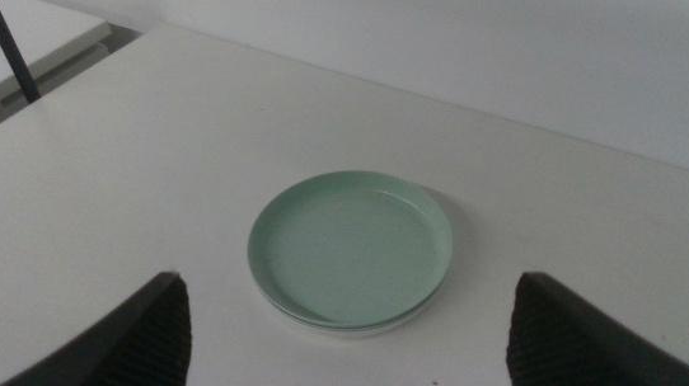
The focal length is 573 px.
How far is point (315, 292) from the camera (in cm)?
51.0
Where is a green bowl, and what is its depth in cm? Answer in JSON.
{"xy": [349, 250], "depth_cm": 54.1}
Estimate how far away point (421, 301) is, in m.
0.479
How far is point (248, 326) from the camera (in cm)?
49.5
